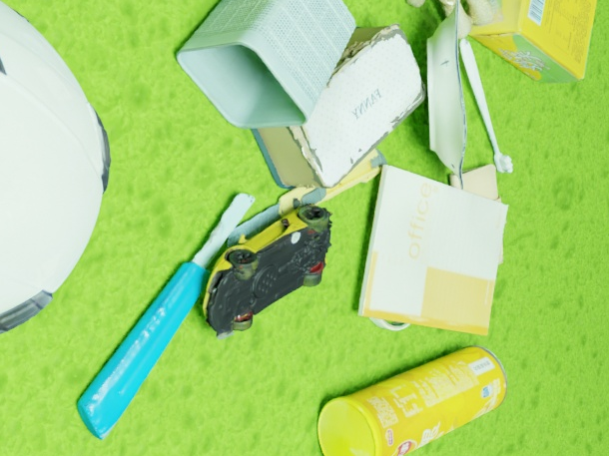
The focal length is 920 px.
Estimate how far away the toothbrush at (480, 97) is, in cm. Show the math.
Edge pixels: (461, 39), (507, 173)
Actual span parallel to the image plane ≈ 15.6 cm
Apparent span = √((507 − 461)² + (173 − 39)²) = 142 px
Depth = focal length × actual span / apparent span = 920 × 15.6 / 142 = 101.1 cm
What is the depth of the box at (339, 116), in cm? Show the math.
Edge pixels: (274, 179), (409, 45)
Actual span parallel to the image plane ≈ 16.8 cm
Apparent span = √((409 − 274)² + (179 − 45)²) = 190 px
Depth = focal length × actual span / apparent span = 920 × 16.8 / 190 = 81.3 cm
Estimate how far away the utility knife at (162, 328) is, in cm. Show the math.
Edge pixels: (251, 195), (86, 426)
Actual span parallel to the image plane ≈ 21.7 cm
Apparent span = √((251 − 86)² + (426 − 195)²) = 284 px
Depth = focal length × actual span / apparent span = 920 × 21.7 / 284 = 70.3 cm
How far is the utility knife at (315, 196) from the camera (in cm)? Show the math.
Edge pixels: (229, 234), (385, 158)
Actual span parallel to the image plane ≈ 15.5 cm
Apparent span = √((385 − 229)² + (234 − 158)²) = 174 px
Depth = focal length × actual span / apparent span = 920 × 15.5 / 174 = 82.0 cm
